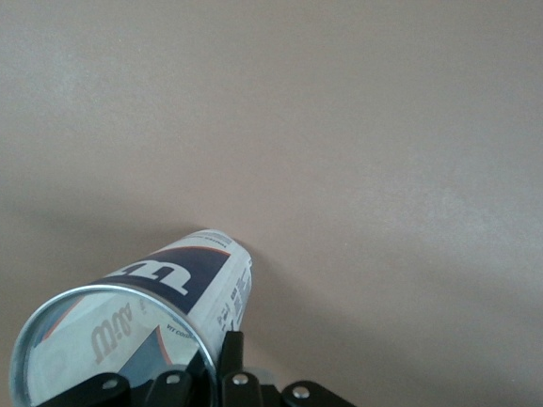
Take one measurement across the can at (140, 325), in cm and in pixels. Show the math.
True size ≈ 6.9 cm
Edges: (41, 305), (221, 342)
Apparent size = √((221 - 41)² + (342 - 305)²) = 184 px
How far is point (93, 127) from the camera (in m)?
0.34
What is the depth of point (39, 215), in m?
0.35
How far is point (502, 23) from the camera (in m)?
0.32
